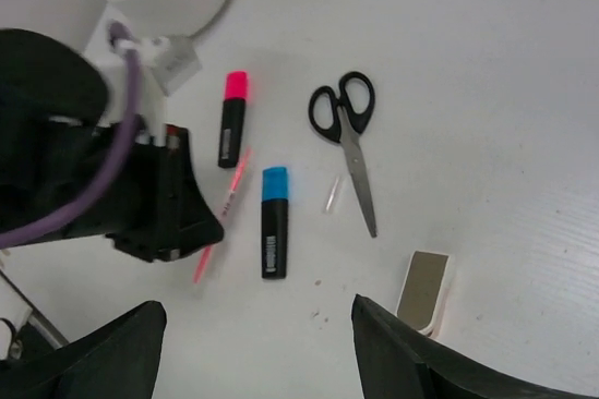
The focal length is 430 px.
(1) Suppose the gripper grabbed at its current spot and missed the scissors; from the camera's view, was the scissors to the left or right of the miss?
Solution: right
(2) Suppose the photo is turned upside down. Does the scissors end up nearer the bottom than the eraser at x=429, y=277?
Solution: yes
